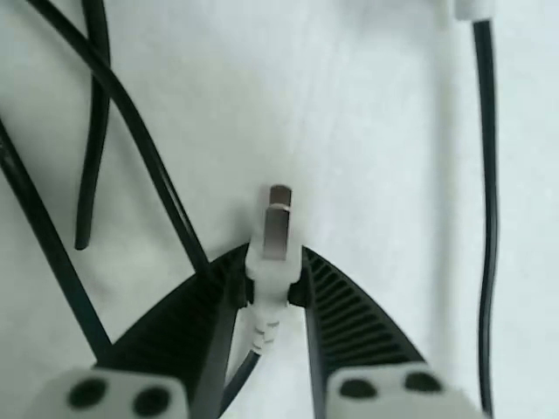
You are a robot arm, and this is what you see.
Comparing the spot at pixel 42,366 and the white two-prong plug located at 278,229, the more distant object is the spot at pixel 42,366.
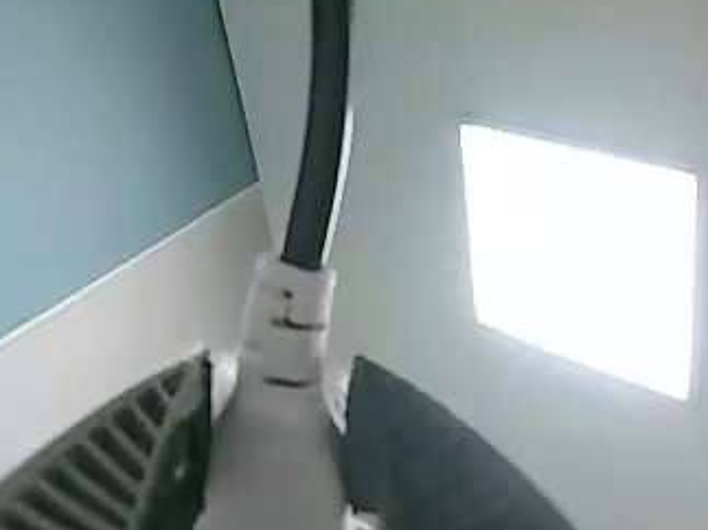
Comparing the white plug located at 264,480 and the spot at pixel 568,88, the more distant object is the spot at pixel 568,88.
